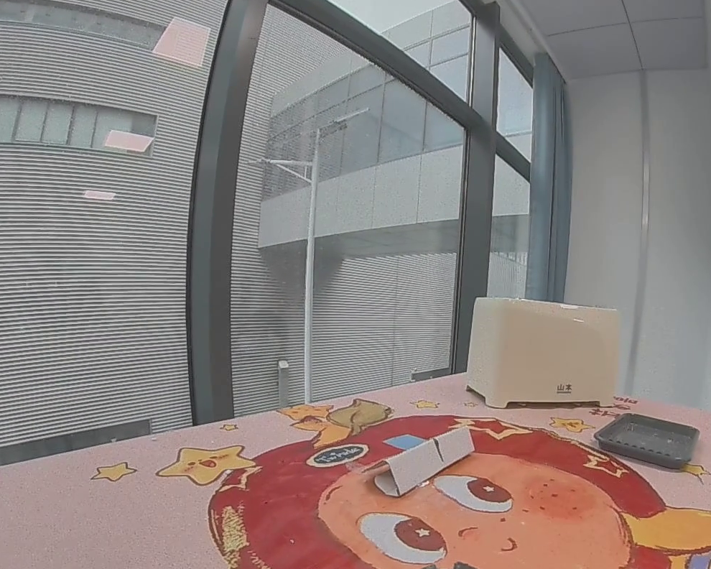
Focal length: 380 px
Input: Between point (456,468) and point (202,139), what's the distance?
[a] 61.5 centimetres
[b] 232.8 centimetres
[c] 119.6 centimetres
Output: c
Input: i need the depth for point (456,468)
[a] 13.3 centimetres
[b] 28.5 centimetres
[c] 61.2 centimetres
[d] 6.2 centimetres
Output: b
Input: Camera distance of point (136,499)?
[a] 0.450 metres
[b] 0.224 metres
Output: b
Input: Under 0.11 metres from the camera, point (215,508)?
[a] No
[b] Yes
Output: a
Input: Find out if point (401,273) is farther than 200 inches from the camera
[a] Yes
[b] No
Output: b
